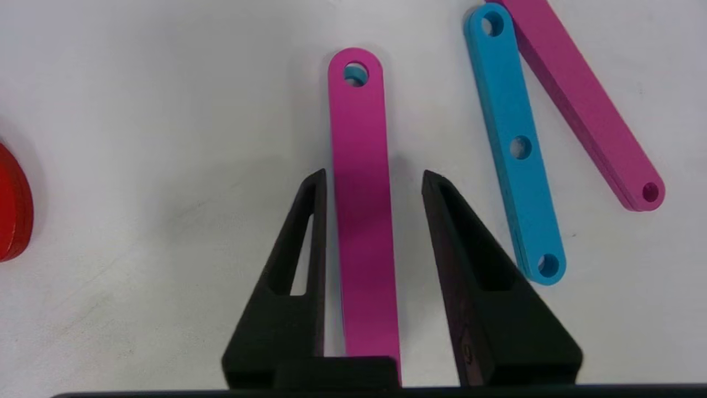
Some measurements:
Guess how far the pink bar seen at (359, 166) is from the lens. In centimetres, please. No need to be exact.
Approximately 13 cm.
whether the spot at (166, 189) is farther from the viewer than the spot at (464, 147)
No.
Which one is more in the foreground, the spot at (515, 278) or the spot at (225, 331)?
The spot at (515, 278).
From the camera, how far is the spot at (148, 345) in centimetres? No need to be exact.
Approximately 12 cm.
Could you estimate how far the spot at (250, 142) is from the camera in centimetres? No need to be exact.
Approximately 13 cm.
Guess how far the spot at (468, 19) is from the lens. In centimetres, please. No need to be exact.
Approximately 14 cm.
